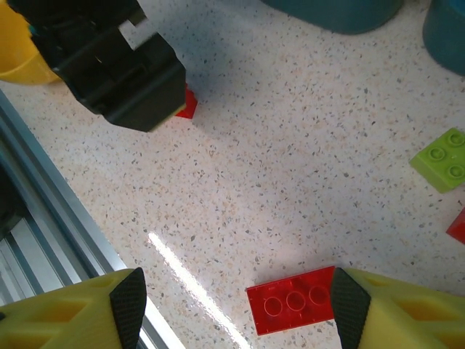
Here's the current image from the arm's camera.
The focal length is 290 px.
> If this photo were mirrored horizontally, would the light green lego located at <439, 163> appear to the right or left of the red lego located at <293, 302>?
left
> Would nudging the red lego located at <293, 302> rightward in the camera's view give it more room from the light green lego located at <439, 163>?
no
